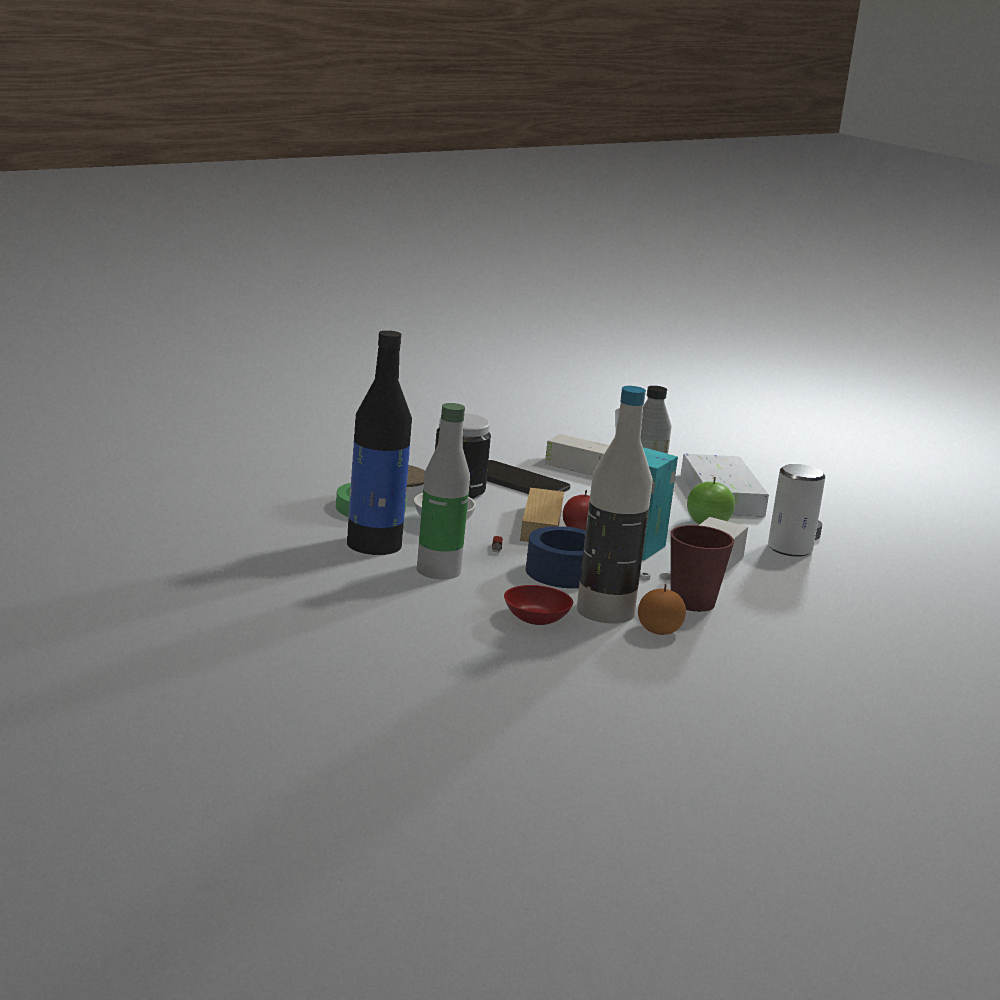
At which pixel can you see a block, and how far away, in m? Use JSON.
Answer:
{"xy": [541, 511], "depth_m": 2.422}

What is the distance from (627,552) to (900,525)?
66.9 cm

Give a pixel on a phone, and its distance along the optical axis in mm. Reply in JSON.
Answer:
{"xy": [522, 478], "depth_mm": 2617}

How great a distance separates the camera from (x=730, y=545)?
2187 millimetres

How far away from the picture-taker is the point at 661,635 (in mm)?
2129

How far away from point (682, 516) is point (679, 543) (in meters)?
0.37

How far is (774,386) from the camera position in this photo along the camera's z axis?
3.29 m

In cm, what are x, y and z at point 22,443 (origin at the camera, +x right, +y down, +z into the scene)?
(-73.0, -8.6, 257.3)

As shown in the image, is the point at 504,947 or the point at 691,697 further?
the point at 691,697

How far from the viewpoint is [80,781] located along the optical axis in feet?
5.46

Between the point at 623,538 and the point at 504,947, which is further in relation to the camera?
the point at 623,538

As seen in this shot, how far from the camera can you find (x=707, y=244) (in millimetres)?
4603

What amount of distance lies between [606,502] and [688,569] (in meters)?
0.17

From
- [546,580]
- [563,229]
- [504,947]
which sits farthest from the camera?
[563,229]

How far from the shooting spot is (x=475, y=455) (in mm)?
2502

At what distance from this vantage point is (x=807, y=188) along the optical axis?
5.71 metres

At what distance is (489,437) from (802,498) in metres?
0.47

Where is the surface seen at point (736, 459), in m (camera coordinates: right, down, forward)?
(0.382, -0.065, 2.717)

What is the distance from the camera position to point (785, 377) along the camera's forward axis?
3.37 meters
